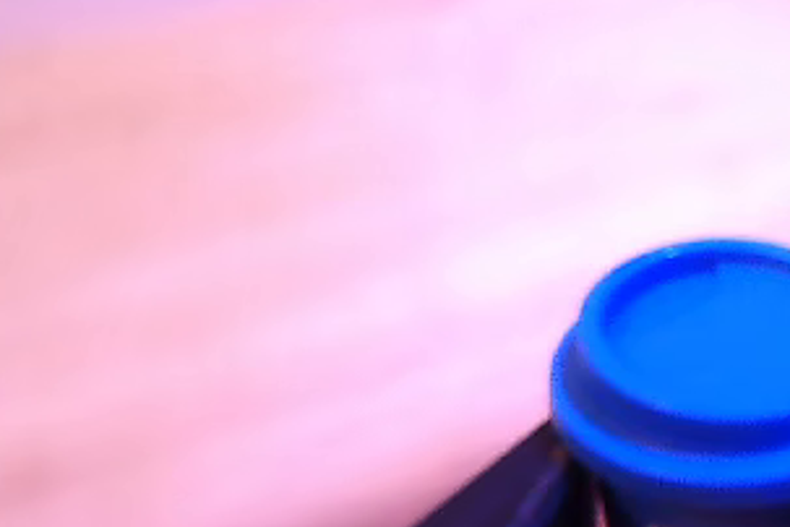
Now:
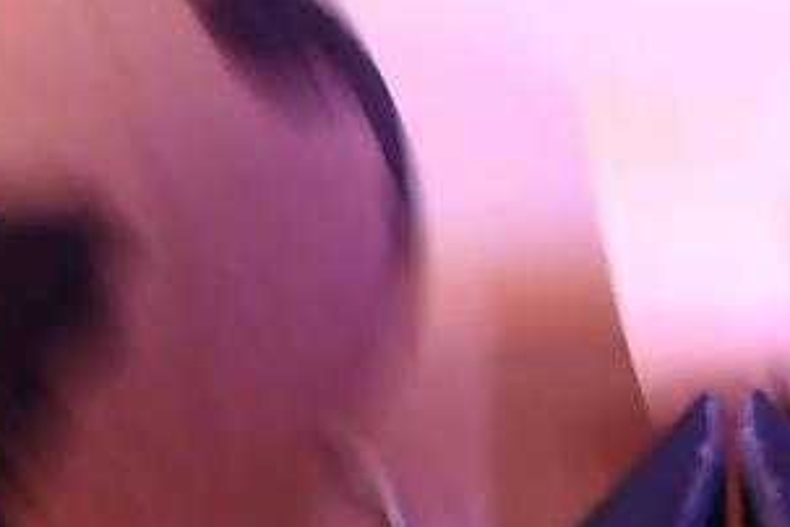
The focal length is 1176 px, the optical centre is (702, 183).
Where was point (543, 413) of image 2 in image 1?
out of view
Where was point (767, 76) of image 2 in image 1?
[304, 19]
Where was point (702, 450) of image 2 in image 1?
on the gripper
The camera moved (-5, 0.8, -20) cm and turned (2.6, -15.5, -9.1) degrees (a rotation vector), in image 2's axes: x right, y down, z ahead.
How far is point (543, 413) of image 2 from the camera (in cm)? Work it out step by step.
In image 1: out of view, so can't triangulate
Estimated depth: about 61.2 cm
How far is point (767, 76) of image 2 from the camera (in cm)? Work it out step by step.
In image 1: (304, 19)
Lens distortion: small
Corrected for the turn = (304, 19) rotated by (-2.6, 15.5, 9.1) degrees = (661, 47)
Disparity in x = 661 - 767 = -106 px
Pixels from centre = 661 - 702 = -41 px
Depth = (focal length * move right - pixels from centre * move ahead) / disparity = (1176 * (-5) - (-41) * (-20)) / (-106) = (-5880 - 820) / (-106) = -6700 / (-106) = 63.2 cm
